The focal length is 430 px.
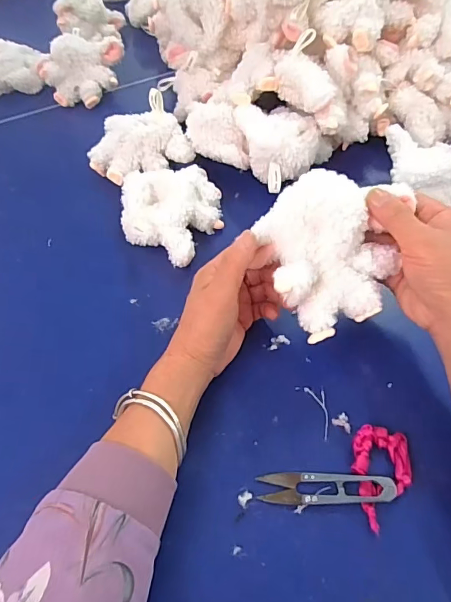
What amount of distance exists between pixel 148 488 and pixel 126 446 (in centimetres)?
3.4

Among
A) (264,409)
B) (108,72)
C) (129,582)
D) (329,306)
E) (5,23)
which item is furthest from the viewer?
(5,23)

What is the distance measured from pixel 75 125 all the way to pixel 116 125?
112 mm

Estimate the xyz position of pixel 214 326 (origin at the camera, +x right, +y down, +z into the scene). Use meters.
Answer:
(-0.009, 0.020, 0.347)

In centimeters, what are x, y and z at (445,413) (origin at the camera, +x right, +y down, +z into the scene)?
(18.5, 9.4, 36.4)

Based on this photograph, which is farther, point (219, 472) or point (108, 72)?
point (108, 72)

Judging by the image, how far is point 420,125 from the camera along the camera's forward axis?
50.7 cm

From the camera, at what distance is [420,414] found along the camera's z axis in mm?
367

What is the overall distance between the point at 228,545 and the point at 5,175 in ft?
1.728

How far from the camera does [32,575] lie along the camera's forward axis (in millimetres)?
261

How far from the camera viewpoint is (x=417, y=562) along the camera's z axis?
0.306 meters

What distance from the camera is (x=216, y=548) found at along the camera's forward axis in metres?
0.324

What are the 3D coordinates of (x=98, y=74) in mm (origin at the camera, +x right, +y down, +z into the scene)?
(-186, -332, 635)

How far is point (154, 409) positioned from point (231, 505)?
9.6 centimetres

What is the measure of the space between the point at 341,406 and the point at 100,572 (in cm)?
22.1

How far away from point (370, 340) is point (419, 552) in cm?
17.5

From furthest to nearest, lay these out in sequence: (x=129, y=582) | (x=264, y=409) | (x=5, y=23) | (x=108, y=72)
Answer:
(x=5, y=23), (x=108, y=72), (x=264, y=409), (x=129, y=582)

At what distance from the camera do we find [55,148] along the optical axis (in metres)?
0.605

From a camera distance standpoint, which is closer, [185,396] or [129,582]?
[129,582]

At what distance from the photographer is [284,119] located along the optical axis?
0.489 meters

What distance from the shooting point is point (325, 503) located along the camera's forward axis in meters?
0.334

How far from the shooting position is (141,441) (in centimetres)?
31.8

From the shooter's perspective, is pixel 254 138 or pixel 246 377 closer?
pixel 246 377
